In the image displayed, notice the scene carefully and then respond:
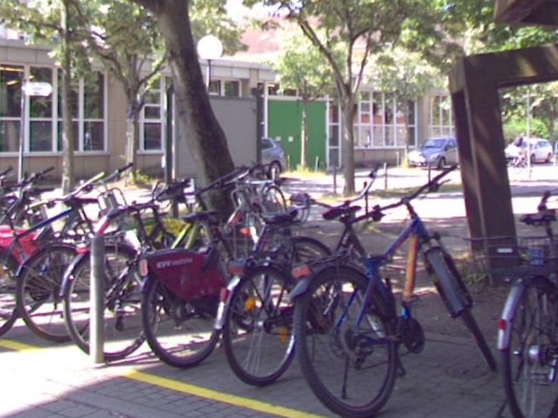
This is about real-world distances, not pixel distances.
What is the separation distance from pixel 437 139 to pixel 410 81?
10.7 m

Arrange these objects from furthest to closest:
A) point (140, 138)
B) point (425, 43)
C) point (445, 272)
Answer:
point (140, 138)
point (425, 43)
point (445, 272)

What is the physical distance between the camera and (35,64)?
28.9m

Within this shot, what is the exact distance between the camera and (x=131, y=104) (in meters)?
28.3

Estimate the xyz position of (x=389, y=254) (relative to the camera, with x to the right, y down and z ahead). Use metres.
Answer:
(1.39, 0.54, 11.13)

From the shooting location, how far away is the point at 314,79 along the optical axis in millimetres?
35314

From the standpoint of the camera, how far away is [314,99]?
35757 millimetres

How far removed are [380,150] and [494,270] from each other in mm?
38768

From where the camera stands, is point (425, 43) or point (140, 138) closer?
point (425, 43)

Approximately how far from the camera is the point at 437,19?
21195 millimetres

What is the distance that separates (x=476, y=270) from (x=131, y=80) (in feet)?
68.2

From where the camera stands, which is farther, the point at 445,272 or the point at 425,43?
the point at 425,43

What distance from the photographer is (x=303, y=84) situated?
34.0 m

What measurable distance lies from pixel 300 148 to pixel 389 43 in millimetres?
11639

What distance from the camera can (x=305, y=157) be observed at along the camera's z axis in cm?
3606

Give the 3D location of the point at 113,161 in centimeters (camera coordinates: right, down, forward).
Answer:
(-619, -173, 3195)

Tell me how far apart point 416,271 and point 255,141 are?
4910mm

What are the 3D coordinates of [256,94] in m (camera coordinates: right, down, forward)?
(-0.38, -1.83, 14.10)

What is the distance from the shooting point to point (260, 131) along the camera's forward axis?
46.3 feet

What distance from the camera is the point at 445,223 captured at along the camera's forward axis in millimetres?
16444

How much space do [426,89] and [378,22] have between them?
1711 centimetres

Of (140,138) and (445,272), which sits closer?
(445,272)

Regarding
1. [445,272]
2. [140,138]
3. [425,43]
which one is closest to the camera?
[445,272]
